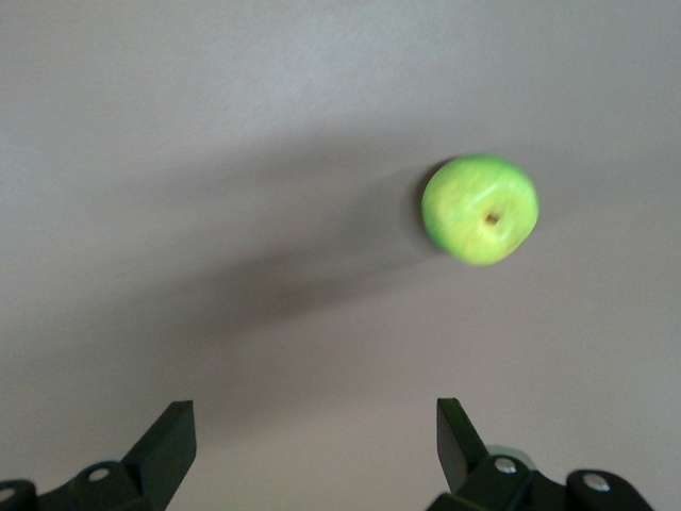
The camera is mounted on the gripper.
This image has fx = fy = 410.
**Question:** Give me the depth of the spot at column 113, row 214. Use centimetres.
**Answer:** 33.6 centimetres

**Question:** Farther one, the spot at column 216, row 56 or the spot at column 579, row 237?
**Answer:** the spot at column 579, row 237

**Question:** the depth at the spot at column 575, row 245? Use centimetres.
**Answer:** 37.2 centimetres

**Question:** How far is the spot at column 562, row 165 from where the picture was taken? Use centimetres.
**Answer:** 34.7 centimetres

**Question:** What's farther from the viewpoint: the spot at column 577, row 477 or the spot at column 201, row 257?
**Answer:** the spot at column 201, row 257

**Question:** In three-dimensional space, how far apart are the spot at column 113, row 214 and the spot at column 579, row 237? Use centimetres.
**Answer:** 40.4 centimetres

